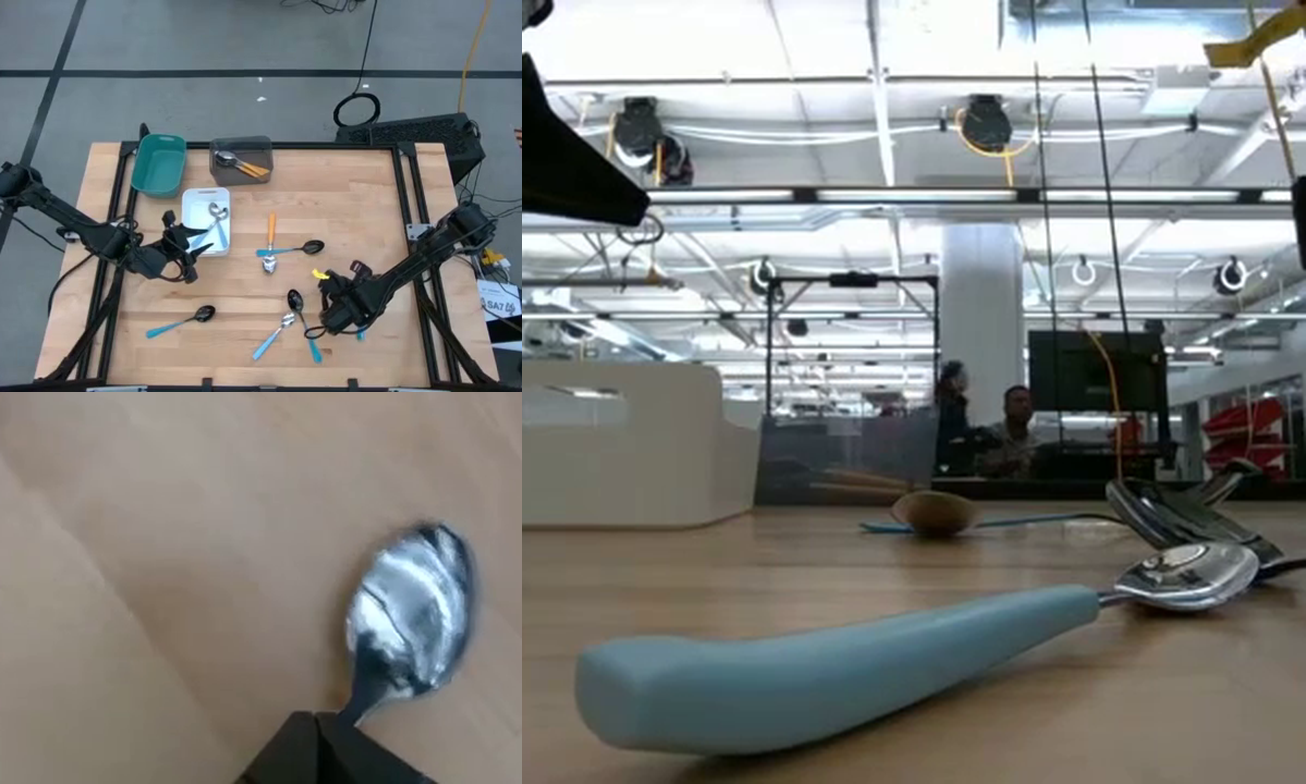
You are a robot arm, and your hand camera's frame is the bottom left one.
So if I just push forward from here, do I pass within 2 cm of the silver spoon located at 414,613? True or false?

False.

Let me know the depth of the silver spoon located at 414,613.

10.2 cm.

